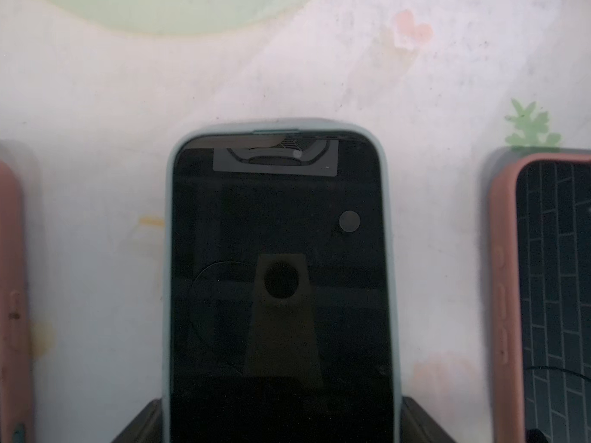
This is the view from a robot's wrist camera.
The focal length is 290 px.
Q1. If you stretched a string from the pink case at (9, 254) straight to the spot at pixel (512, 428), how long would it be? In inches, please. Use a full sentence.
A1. The distance of the pink case at (9, 254) from the spot at pixel (512, 428) is about 6.8 inches.

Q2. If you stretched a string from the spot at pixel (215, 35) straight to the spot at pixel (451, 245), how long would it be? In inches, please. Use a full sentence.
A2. The distance of the spot at pixel (215, 35) from the spot at pixel (451, 245) is about 4.6 inches.

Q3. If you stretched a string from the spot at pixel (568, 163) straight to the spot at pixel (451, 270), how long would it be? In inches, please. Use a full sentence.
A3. The distance of the spot at pixel (568, 163) from the spot at pixel (451, 270) is about 2.1 inches.

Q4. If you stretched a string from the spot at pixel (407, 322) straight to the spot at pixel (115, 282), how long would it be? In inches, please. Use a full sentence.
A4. The distance of the spot at pixel (407, 322) from the spot at pixel (115, 282) is about 4.0 inches.

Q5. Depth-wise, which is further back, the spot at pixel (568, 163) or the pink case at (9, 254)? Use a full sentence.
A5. Comparing how far the spot at pixel (568, 163) and the pink case at (9, 254) are from the camera, the farther is the spot at pixel (568, 163).

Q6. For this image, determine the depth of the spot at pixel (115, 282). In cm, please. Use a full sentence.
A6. From where the picture was taken, the spot at pixel (115, 282) is about 9.4 centimeters away.

